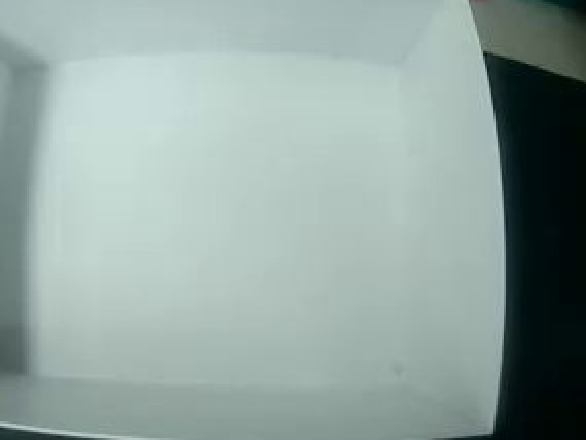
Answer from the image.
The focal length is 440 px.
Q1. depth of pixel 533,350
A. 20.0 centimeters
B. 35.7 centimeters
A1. B

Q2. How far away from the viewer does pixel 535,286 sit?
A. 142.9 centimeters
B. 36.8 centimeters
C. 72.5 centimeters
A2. B

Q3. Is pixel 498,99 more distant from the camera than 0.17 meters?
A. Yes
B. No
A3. A

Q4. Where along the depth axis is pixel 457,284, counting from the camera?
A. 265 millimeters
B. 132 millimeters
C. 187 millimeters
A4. A

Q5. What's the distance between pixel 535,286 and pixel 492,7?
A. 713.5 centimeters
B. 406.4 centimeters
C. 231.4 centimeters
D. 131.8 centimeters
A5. D

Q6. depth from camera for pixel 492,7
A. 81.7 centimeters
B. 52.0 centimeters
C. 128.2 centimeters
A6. C

